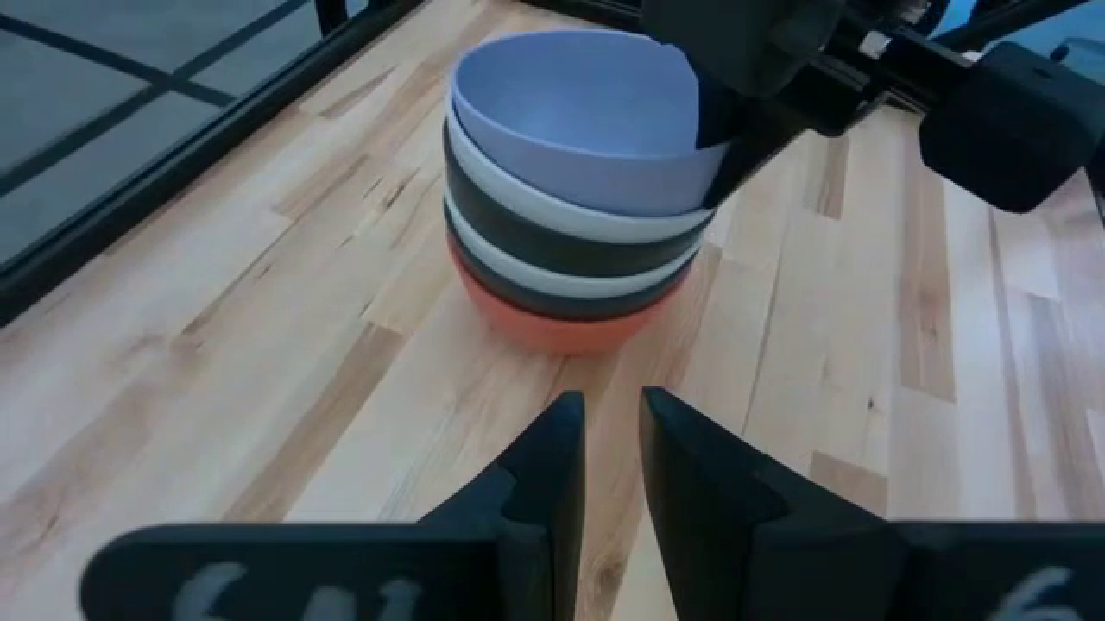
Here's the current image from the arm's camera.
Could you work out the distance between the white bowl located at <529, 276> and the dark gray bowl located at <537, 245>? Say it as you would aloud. two centimetres
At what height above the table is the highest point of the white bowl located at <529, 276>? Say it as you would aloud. eleven centimetres
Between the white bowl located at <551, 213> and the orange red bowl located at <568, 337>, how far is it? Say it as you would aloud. nine centimetres
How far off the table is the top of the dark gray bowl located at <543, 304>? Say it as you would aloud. nine centimetres
